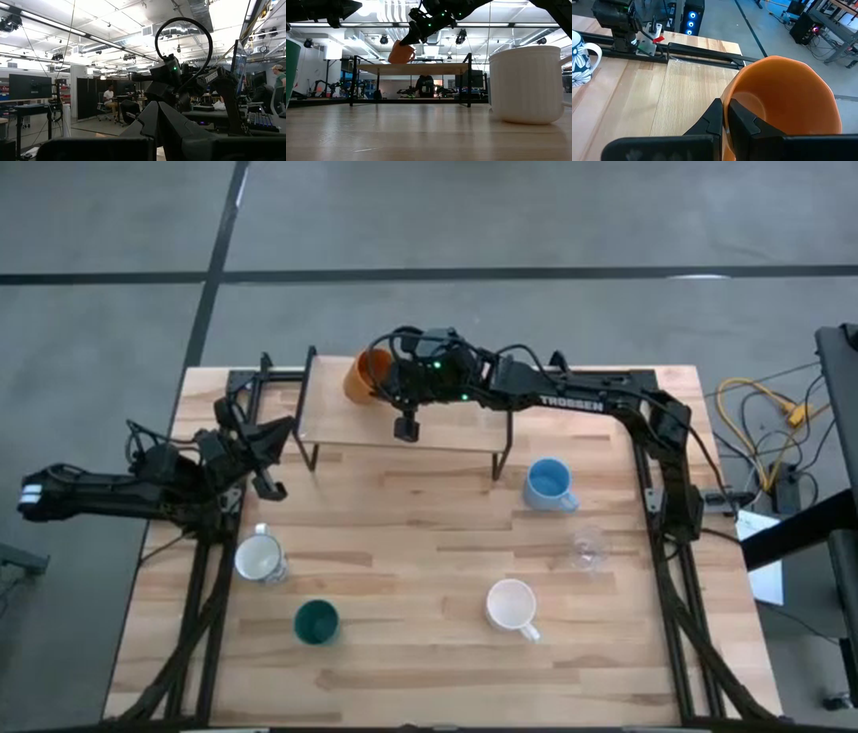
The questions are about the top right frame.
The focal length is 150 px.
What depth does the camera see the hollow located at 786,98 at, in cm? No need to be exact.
Close to 14 cm.
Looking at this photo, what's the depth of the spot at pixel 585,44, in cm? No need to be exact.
Depth: 29 cm.
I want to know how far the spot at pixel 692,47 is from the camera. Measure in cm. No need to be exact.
Approximately 52 cm.
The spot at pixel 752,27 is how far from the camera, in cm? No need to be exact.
299 cm, roughly.
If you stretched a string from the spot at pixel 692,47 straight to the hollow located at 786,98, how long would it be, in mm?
My estimate is 424 mm.
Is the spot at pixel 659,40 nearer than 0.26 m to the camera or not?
No
